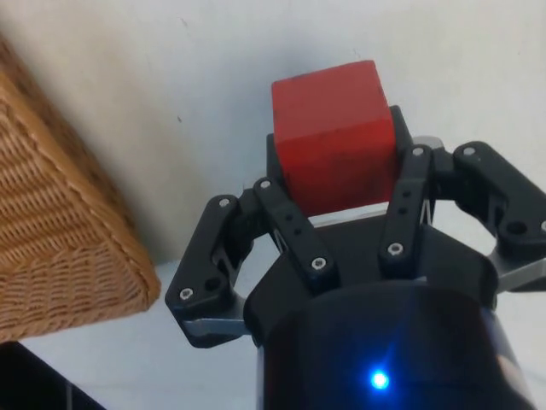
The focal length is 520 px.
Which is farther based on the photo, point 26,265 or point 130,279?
point 26,265

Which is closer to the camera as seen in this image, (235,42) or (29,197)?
(235,42)

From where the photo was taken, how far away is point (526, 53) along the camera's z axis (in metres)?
0.325

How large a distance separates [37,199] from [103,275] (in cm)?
7.8

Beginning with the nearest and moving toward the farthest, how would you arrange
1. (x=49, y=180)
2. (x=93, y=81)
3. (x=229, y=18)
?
(x=229, y=18)
(x=93, y=81)
(x=49, y=180)

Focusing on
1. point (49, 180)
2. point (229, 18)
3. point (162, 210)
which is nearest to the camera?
point (229, 18)

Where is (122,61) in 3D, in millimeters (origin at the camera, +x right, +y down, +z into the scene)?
(-95, -96, 327)

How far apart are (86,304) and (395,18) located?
0.307m

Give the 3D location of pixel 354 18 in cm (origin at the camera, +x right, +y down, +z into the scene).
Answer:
(4.7, -11.5, 30.8)

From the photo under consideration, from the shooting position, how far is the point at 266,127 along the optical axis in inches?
14.23

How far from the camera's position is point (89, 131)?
1.193 ft

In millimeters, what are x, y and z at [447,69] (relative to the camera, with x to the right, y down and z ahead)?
(110, -92, 332)

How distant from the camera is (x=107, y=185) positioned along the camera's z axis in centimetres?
38.0

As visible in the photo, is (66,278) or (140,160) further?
(66,278)

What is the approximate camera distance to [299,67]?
33.0 cm

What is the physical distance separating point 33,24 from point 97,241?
175 millimetres

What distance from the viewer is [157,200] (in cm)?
41.0

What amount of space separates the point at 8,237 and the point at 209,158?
18.0 cm

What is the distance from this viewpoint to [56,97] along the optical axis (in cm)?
34.5

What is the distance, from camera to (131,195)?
1.333 ft

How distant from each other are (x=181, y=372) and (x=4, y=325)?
9.01 inches

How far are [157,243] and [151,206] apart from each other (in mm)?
45

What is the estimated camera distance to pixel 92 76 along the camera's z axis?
33.4 centimetres
